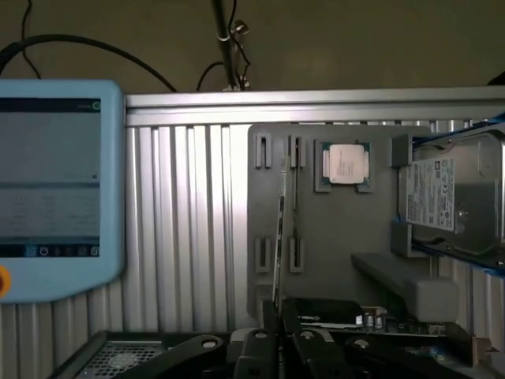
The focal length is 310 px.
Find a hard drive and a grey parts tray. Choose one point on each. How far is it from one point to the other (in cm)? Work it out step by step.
Hard drive: at (451, 193), depth ≈ 25.0 cm
Grey parts tray: at (344, 220), depth ≈ 34.5 cm
Offset across the image ≈ 6.7 cm
Depth offset = 34.5 − 25.0 = 9.5 cm
Distance = √(offset across the image² + depth offset²) = √(6.7² + 9.5²) = 11.6 cm
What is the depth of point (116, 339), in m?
0.34
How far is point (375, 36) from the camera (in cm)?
122.6
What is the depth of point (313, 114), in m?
0.35
